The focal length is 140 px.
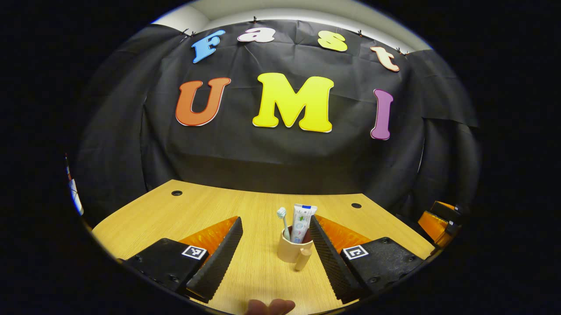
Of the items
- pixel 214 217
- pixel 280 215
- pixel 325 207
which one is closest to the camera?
pixel 280 215

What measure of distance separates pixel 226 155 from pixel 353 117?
626 mm

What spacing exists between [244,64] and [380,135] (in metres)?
0.783

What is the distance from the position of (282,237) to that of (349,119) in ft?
1.994

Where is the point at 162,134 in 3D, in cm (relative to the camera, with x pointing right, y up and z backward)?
(-58.0, 15.0, -51.0)

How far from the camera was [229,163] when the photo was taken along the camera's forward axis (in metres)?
0.609

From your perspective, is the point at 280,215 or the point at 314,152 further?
the point at 314,152

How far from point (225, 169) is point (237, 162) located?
6.9cm

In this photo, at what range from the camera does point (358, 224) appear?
389mm

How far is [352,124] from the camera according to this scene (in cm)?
57.6

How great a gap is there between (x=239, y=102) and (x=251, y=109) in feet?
0.221

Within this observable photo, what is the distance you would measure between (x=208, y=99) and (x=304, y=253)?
71.7 cm

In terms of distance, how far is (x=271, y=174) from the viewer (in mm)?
634

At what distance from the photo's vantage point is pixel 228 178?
2.060 feet

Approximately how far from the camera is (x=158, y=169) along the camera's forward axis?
0.547m

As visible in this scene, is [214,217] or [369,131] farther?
[369,131]

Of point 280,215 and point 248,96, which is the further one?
point 248,96

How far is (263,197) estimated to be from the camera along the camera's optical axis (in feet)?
1.951

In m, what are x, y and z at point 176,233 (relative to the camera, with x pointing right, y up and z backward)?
(-0.274, -0.221, -0.250)

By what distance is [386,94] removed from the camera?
0.503 meters

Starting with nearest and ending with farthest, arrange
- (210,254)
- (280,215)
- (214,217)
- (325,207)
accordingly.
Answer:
(210,254), (280,215), (214,217), (325,207)

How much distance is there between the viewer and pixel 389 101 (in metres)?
0.511

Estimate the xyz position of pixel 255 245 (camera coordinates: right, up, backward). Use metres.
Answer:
(-0.059, -0.241, -0.292)
